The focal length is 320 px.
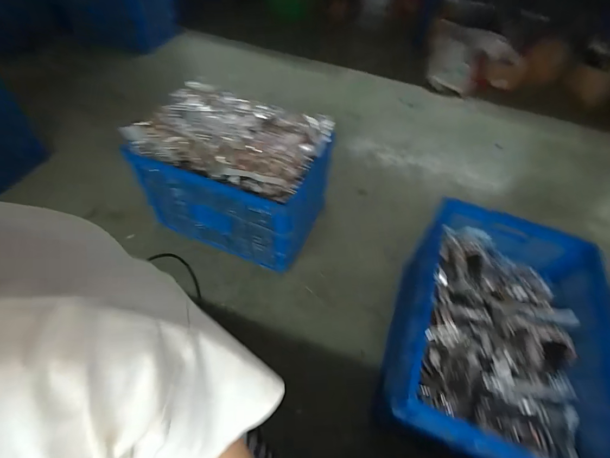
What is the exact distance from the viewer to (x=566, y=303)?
1.143m

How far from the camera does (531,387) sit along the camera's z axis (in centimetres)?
102.2

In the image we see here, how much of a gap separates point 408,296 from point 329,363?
431 mm

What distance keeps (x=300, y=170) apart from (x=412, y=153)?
138.3cm

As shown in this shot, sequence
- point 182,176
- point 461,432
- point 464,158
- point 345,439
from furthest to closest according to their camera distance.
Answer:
point 464,158, point 182,176, point 345,439, point 461,432

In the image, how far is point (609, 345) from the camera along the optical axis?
106.1cm

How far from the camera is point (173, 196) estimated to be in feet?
4.795

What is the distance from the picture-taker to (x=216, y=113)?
142.4 centimetres

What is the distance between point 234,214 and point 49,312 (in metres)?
1.245

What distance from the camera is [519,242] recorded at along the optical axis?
1217 mm

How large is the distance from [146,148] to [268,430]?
4.001 feet

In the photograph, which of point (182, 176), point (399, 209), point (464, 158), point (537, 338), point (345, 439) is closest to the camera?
point (537, 338)

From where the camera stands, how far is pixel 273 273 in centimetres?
153.3

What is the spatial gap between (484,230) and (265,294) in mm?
956

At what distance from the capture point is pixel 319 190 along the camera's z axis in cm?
159.0

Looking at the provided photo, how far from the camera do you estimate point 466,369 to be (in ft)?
3.588

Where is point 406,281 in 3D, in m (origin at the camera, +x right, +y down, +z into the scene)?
(0.437, 0.227, 1.364)

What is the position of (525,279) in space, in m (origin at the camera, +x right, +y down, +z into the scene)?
(0.831, 0.189, 1.197)

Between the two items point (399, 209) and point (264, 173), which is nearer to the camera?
point (264, 173)

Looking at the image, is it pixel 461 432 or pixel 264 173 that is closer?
pixel 461 432

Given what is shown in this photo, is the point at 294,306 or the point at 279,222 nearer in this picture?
the point at 279,222

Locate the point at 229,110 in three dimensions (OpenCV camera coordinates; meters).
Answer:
(-0.340, -0.535, 1.439)

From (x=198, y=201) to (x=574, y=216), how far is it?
2332 mm
